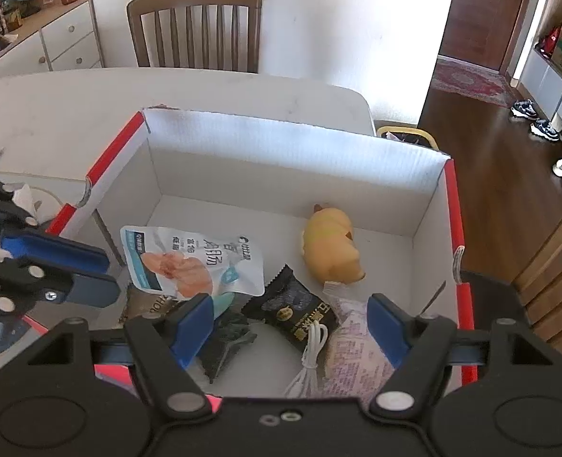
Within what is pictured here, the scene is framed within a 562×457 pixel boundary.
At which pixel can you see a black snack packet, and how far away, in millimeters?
(295, 311), 259 millimeters

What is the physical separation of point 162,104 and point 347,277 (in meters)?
0.39

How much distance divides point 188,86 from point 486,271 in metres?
1.22

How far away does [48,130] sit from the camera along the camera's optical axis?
45.9 cm

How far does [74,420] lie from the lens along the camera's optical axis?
45 mm

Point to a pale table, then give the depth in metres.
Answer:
[205,96], 0.503 metres

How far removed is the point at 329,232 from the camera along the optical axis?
0.945 ft

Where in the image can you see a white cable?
(312, 349)

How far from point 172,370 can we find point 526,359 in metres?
0.08

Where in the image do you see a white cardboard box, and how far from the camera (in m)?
(290,135), 0.285 m

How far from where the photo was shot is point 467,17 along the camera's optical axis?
6.868 feet

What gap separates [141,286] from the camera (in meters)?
0.22

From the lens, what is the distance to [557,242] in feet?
1.77

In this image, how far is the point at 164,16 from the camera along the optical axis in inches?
38.97

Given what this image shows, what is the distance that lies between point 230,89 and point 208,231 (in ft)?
0.91

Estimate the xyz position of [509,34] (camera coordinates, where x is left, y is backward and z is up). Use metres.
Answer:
(-1.827, -2.089, 1.549)

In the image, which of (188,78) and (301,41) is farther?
(301,41)

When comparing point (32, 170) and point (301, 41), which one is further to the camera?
point (301, 41)

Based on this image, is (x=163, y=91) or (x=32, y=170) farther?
(x=163, y=91)

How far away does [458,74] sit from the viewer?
222.4 cm

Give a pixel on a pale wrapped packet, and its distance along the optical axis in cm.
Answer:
(352, 354), 22.0 cm

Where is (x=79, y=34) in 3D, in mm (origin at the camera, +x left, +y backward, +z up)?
(750, -1007, 703)

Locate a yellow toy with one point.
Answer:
(333, 249)
